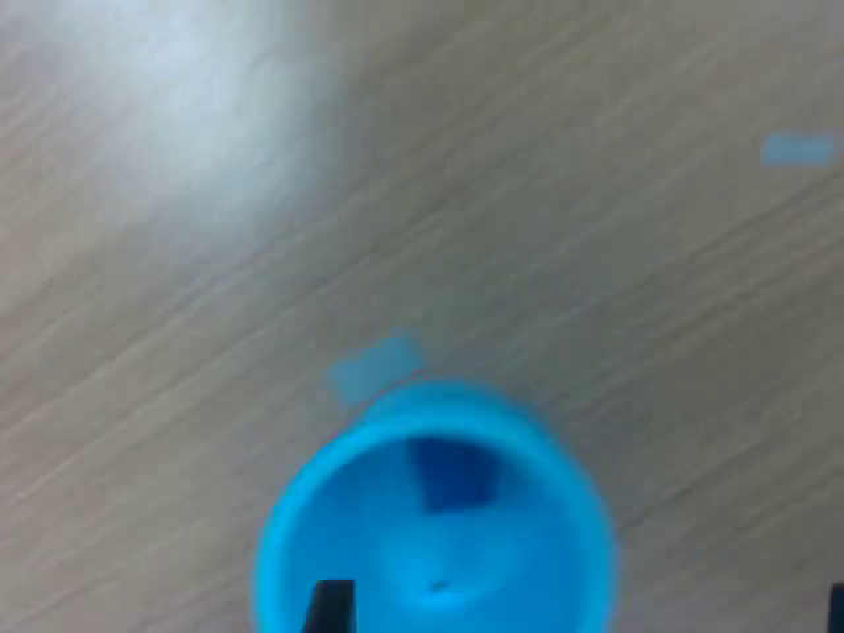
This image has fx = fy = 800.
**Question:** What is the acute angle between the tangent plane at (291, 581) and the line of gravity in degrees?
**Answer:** Around 9 degrees

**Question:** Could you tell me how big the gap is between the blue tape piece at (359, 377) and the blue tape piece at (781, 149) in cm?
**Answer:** Around 13 centimetres

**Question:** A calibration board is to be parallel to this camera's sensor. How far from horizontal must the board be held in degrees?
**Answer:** Around 10 degrees

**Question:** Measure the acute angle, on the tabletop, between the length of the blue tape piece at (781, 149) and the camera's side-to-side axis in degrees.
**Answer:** Around 3 degrees

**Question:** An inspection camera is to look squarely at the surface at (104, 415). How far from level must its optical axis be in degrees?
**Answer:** Around 90 degrees

